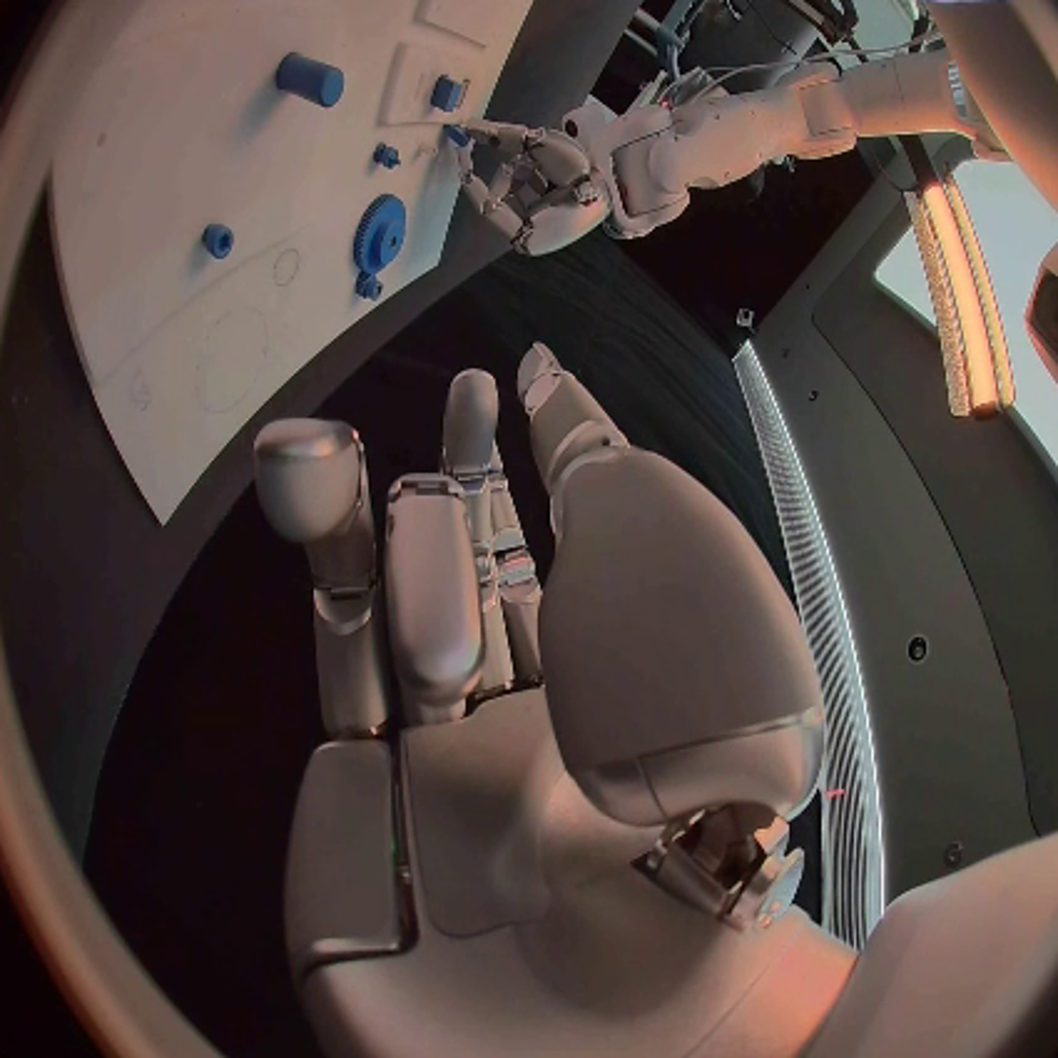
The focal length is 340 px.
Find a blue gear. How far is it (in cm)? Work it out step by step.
Pixel: (382, 227)
Edges: (367, 273), (392, 198)
Size in pixels = √((392 − 367)² + (273 − 198)²) = 79 px
Physical size ≈ 5.7 cm
Distance from the camera = focal length × physical size / size in pixels = 340 × 5.7 / 79 = 24.5 cm
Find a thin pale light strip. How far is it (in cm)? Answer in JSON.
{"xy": [815, 571], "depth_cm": 138.6}
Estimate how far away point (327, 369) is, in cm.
28.5
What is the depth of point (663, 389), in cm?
163.4
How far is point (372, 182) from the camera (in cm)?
19.4
